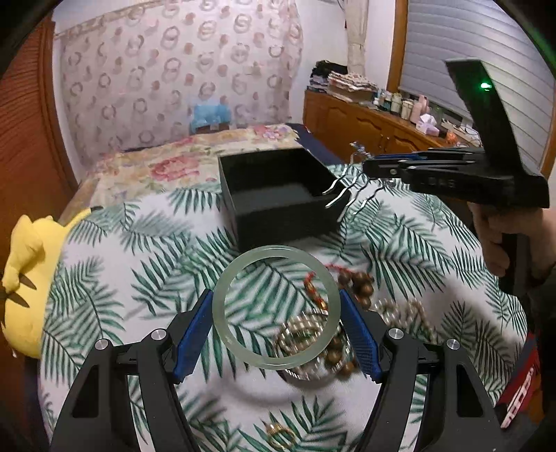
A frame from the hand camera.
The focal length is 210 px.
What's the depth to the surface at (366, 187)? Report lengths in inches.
The depth is 13 in.
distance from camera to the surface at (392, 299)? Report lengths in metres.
0.20 m, roughly.
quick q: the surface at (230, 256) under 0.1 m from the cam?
No
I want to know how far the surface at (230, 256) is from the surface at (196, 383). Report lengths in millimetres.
Close to 133 mm.
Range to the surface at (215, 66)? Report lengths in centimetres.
140 cm or so.
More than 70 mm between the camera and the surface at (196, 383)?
Yes
